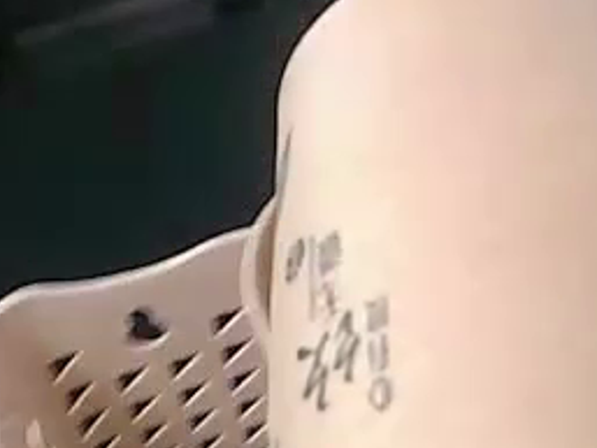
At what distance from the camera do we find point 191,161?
0.499 metres

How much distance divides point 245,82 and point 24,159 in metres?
0.113

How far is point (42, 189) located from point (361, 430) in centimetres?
41.0

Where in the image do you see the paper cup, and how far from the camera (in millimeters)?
(567, 405), 93 millimeters

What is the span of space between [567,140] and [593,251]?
1.9cm

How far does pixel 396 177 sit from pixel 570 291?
2.9 cm

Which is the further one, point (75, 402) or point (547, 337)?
point (75, 402)

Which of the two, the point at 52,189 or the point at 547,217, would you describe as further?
the point at 52,189

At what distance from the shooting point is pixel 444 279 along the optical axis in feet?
0.358

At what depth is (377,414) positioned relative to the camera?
4.09 inches

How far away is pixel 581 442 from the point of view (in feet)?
0.294

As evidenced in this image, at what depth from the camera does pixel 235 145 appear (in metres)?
0.504

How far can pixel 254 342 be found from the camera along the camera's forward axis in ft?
1.047

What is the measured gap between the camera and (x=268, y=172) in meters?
0.492

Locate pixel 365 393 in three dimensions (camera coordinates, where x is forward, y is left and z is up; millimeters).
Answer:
(107, -7, -17)

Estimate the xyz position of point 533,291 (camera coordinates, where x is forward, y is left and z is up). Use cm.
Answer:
(10.4, -2.3, -0.7)

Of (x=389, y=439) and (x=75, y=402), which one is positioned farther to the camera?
(x=75, y=402)

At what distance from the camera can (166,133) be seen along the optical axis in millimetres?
511

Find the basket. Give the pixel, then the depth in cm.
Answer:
(128,414), 32.3 cm
